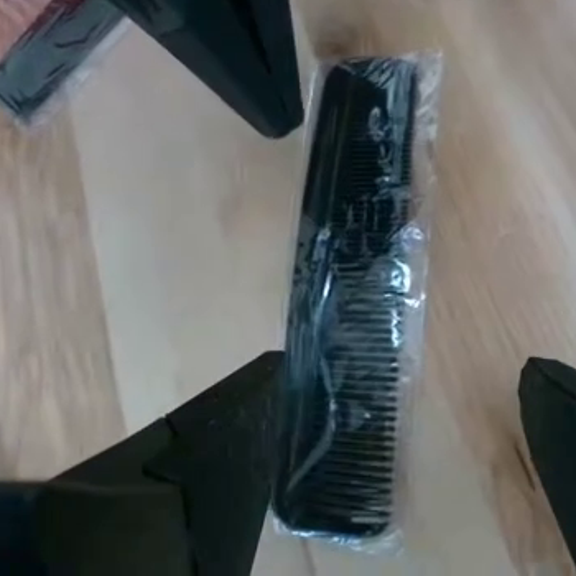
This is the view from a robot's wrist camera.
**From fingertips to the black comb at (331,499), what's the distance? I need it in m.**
Around 0.041 m, I'd say.

